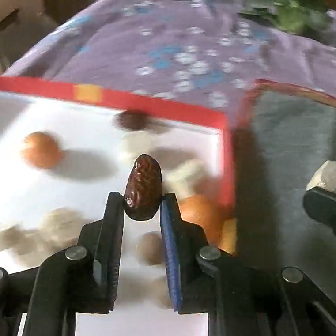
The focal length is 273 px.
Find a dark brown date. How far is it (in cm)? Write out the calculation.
Pixel: (142, 187)
Edge pixels: (136, 221), (153, 157)
Size in the image = √((153 - 136)² + (221 - 157)²) = 66 px
True size ≈ 3.1 cm
Depth = focal length · true size / size in the image = 273 · 3.1 / 66 = 12.8 cm
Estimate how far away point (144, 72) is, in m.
0.327
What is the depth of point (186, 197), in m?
0.184
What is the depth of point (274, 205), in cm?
20.1
